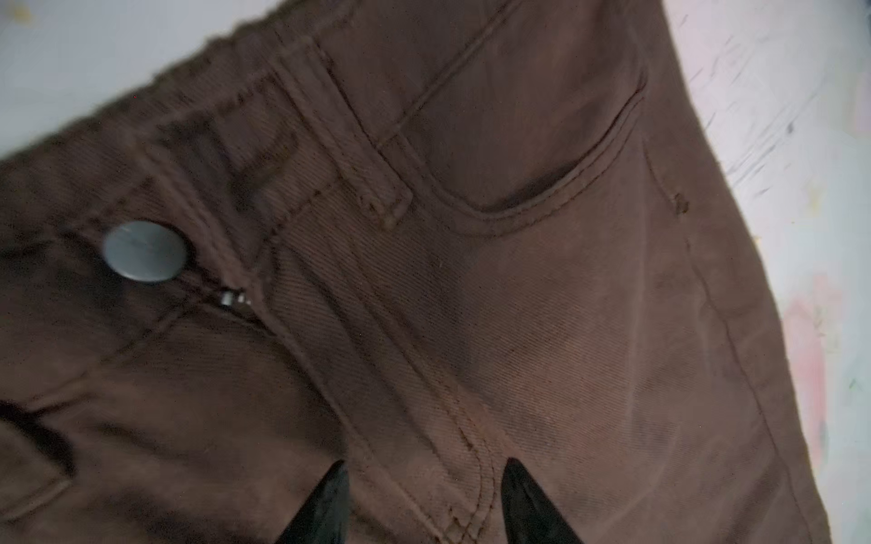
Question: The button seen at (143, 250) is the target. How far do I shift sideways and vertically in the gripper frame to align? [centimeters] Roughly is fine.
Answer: 8 cm to the left, 6 cm up

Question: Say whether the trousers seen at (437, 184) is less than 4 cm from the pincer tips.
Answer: no

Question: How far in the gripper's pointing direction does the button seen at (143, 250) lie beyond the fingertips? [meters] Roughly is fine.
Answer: 0.02 m

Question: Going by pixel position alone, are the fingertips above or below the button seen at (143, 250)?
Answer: below

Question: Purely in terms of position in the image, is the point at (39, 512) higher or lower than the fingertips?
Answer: lower

